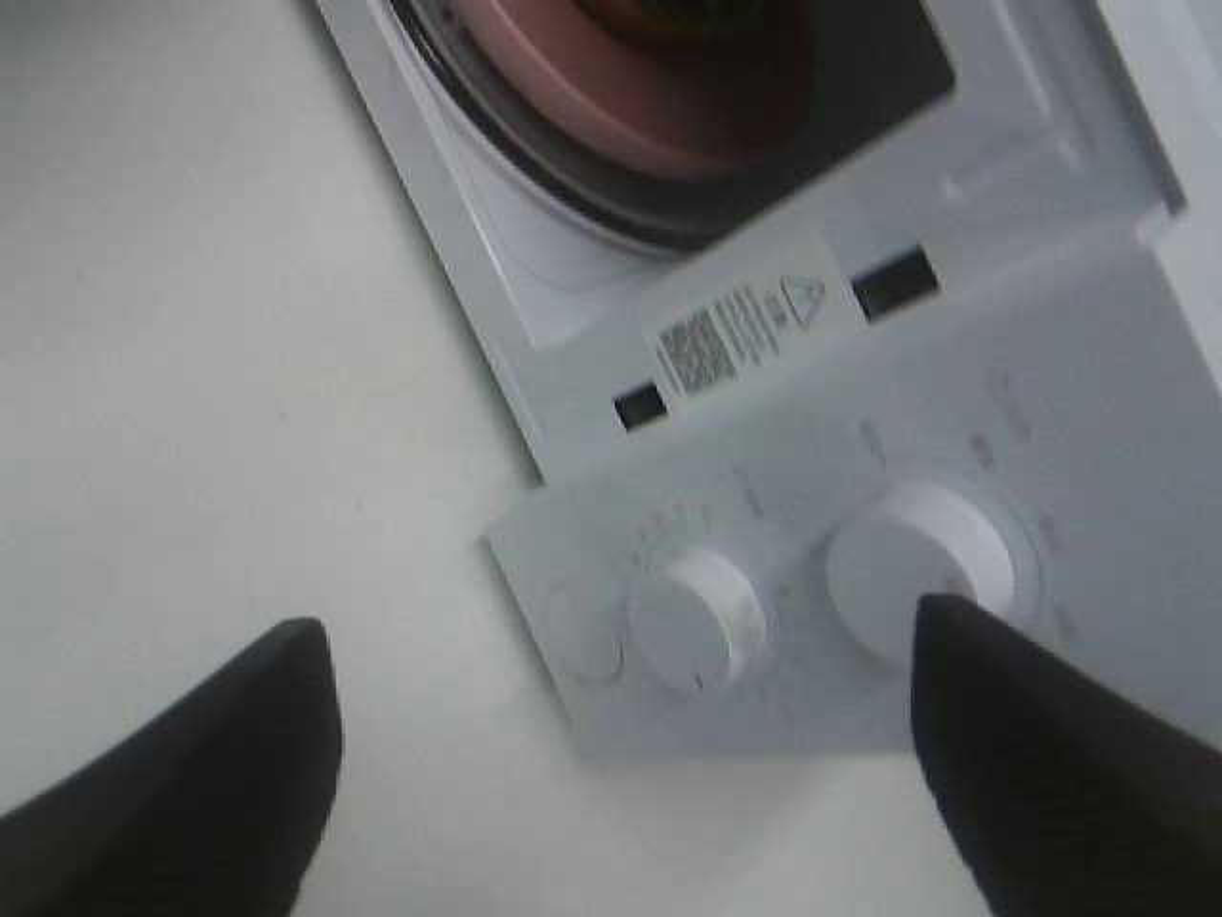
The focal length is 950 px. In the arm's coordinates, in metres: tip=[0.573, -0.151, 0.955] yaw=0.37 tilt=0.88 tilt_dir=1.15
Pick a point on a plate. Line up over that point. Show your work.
Plate: pixel (631, 79)
Spot straight below the gripper: (124, 647)
Offset right in the image ≈ 0.150 m
Offset up in the image ≈ 0.215 m
Image right, in the arm's axes = (cos(yaw), sin(yaw)) = (cos(0.37), sin(0.37)) = (0.932, 0.362)
Image up, in the arm's axes = (-sin(yaw), cos(yaw)) = (-0.362, 0.932)
Move = offset right × image right + offset up × image up = 0.150 × (0.932, 0.362) + 0.215 × (-0.362, 0.932) = (0.062, 0.255) m
Goal = tip + move = (0.573, -0.151) + (0.062, 0.255) = (0.635, 0.104) m
Distance to move = √(0.062² + 0.255²) = 0.262 m
Lined up before the move (within 0.02 m)? 0.262 ≥ 0.02, so no
